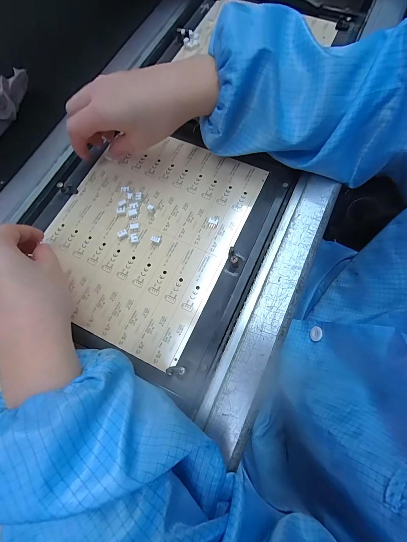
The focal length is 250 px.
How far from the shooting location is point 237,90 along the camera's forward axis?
0.214 metres

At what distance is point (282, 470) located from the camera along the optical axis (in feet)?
1.152

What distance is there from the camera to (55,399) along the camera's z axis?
139mm

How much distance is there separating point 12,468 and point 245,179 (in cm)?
31.7

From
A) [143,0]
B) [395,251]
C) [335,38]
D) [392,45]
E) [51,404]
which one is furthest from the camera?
[143,0]

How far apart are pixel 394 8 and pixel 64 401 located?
2.180 feet

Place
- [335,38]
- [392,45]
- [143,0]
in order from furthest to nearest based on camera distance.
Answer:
[143,0], [335,38], [392,45]

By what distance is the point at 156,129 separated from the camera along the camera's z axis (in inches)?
10.14

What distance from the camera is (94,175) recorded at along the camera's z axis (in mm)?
312

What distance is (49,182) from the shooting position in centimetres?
31.0

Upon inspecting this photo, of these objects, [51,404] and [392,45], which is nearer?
[51,404]

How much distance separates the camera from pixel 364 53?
22.1cm

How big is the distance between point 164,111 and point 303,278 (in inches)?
8.67

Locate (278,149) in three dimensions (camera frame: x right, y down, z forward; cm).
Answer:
(7.8, -12.8, 25.8)

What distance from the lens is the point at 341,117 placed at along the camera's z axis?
240mm

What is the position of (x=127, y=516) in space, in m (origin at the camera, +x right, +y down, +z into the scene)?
(-0.044, 0.143, 0.143)

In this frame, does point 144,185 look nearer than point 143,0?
Yes

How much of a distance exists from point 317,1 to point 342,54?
272mm

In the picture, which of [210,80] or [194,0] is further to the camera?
[194,0]

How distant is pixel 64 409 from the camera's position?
135 millimetres

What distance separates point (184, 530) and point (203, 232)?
242 mm

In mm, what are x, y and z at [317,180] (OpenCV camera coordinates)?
(134, -107, 289)

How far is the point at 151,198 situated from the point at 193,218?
60 millimetres
